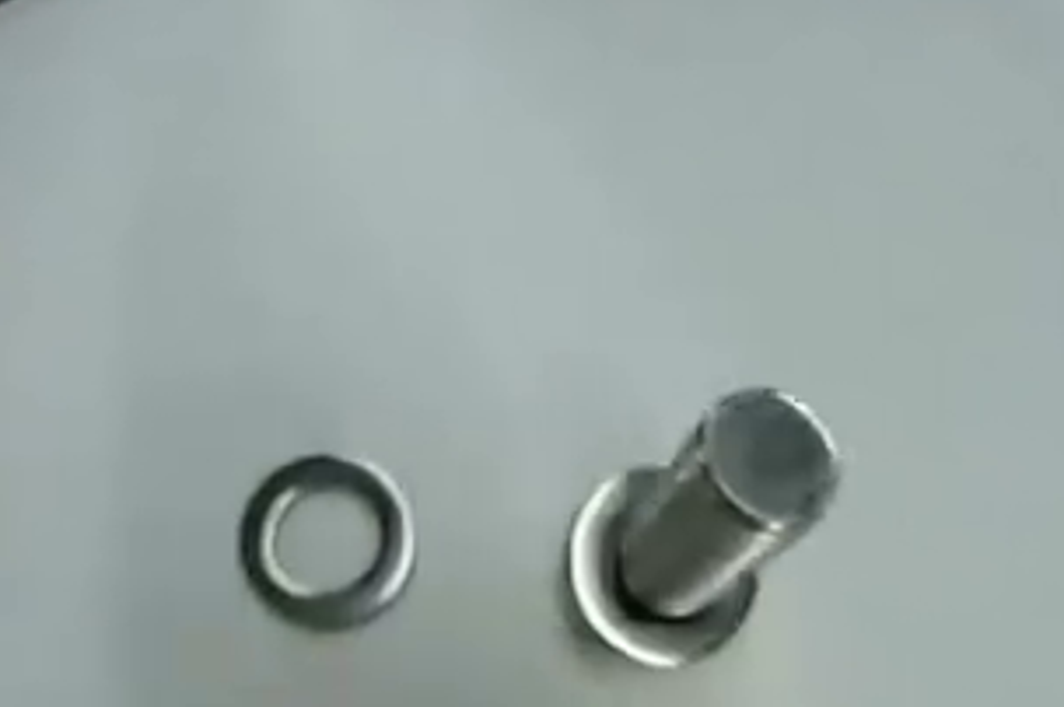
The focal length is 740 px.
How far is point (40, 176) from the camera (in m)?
0.201
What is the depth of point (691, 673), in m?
0.131
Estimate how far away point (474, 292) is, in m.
0.170
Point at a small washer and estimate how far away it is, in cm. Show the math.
Location: (320, 474)
Opposite edges: (239, 542), (414, 542)
Apparent span = 414 - 239 = 175 px
Physical span ≈ 3.6 cm
Depth = focal length · physical span / apparent span = 740 · 3.6 / 175 = 15.2 cm
